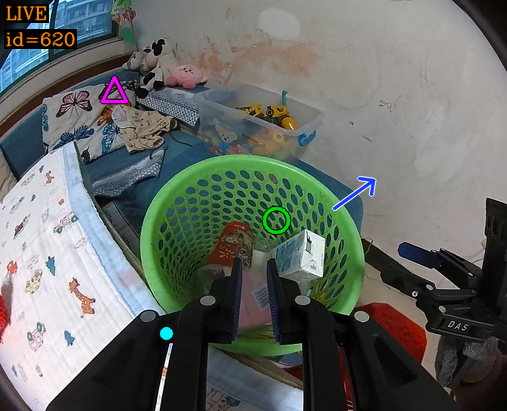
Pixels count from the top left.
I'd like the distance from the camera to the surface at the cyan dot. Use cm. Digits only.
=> 6.1
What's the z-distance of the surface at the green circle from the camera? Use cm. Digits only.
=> 36.4
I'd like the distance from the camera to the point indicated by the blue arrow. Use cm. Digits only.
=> 71.5
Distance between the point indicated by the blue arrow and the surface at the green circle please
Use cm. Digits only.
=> 60.9
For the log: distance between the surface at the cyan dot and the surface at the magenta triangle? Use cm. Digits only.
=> 119.9
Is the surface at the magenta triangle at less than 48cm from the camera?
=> nope
